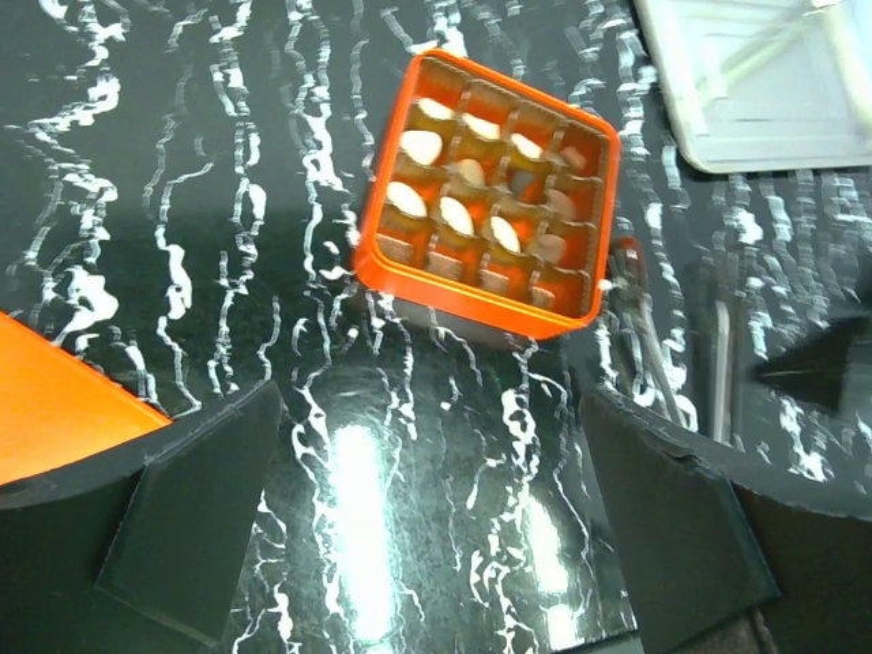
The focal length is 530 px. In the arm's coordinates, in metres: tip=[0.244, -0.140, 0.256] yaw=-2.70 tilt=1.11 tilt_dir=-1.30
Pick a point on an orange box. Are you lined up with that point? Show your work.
Orange box: at (510, 160)
Where the gripper would land if lowered straight down: (320, 429)
Error right in the picture ≈ 0.138 m
Error up in the picture ≈ 0.222 m
Picture right, in the arm's axes = (cos(yaw), sin(yaw)) = (cos(-2.70), sin(-2.70)) = (-0.904, -0.427)
Picture up, in the arm's axes = (-sin(yaw), cos(yaw)) = (0.427, -0.904)
Move = error right · picture right + error up · picture up = 0.138 · (-0.904, -0.427) + 0.222 · (0.427, -0.904) = (-0.030, -0.260) m
Goal = tip + move = (0.244, -0.140) + (-0.030, -0.260) = (0.214, -0.400) m
Distance to move = √((-0.030)² + (-0.260)²) = 0.262 m
Lined up (within 0.02 m)? 0.262 ≥ 0.02, so no
